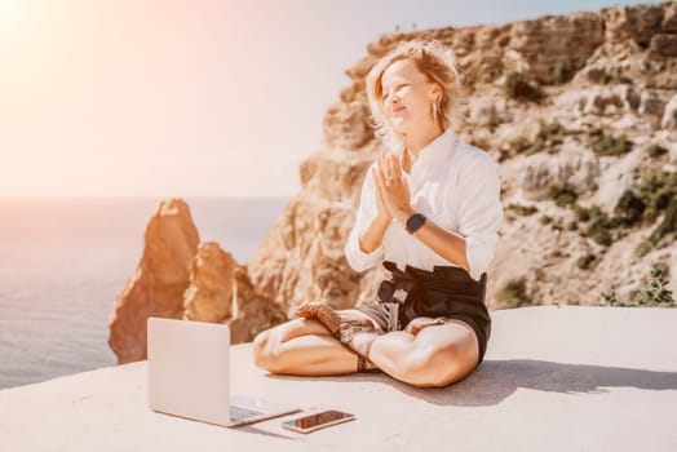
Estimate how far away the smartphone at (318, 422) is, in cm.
332.2
